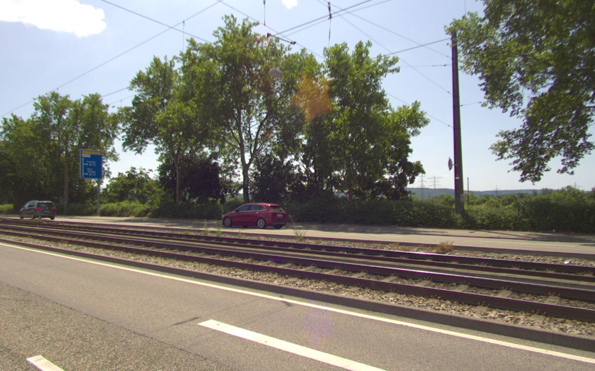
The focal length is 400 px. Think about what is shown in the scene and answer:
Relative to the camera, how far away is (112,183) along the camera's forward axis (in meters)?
57.0

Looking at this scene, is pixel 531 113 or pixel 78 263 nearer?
pixel 78 263

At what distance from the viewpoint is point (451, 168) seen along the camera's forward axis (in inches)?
919

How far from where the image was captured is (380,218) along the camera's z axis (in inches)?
1038

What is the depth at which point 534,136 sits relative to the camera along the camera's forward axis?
923 inches

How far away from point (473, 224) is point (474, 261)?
14.0 metres

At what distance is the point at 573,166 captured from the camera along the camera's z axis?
77.9 ft

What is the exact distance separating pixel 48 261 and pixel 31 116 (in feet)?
190

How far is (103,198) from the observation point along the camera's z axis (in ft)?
183

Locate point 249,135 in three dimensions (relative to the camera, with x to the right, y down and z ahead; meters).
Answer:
(-4.47, -4.55, 37.67)

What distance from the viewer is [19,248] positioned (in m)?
13.0

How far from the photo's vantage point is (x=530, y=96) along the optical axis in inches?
918

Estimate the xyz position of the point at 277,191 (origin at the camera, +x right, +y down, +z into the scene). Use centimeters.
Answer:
(-166, 52, 3299)

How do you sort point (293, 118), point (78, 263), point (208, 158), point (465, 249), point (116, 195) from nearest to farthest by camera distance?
point (78, 263) < point (465, 249) < point (293, 118) < point (208, 158) < point (116, 195)

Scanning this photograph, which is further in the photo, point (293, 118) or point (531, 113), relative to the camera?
point (293, 118)

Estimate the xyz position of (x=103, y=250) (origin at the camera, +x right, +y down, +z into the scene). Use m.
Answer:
(-6.19, 2.02, 12.48)

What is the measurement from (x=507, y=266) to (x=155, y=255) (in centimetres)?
896

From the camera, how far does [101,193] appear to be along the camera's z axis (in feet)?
189

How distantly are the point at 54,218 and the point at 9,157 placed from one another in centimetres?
3592

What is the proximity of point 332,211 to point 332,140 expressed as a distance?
501 centimetres

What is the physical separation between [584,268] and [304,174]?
32.3 meters

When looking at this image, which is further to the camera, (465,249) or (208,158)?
(208,158)

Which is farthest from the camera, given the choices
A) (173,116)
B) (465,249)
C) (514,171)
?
(173,116)
